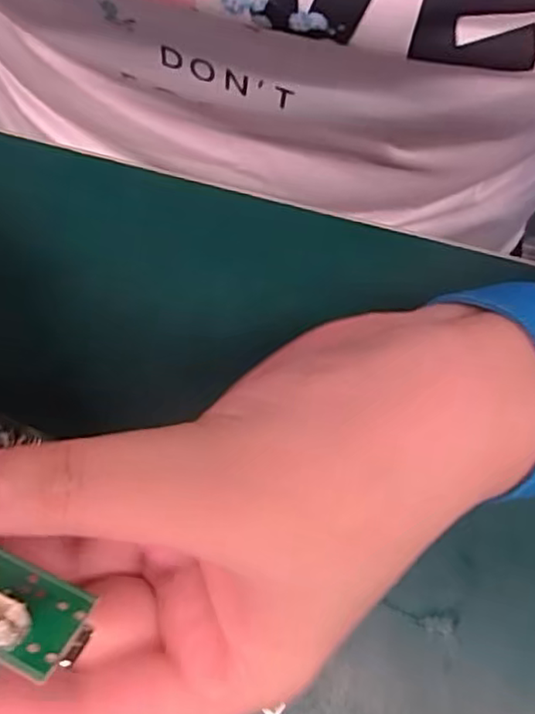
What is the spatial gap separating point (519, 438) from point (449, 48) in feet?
0.319

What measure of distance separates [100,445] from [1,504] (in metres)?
0.021

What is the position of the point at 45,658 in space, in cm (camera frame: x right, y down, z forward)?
(-3.8, 5.2, 9.7)

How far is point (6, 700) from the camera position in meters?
0.108

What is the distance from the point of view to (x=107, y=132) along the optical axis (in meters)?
0.266

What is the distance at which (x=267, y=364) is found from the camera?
165 mm

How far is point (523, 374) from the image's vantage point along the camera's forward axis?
132mm

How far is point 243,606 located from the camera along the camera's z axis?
4.51 inches

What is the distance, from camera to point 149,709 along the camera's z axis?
0.112 metres

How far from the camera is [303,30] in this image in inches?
6.43

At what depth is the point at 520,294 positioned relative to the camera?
0.503ft

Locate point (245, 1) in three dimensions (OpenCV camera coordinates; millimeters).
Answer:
(-7, -84, 160)

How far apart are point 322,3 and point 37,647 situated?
15.3cm

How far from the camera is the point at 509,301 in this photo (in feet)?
0.502

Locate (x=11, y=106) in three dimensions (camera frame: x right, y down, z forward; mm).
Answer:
(-120, -114, 291)
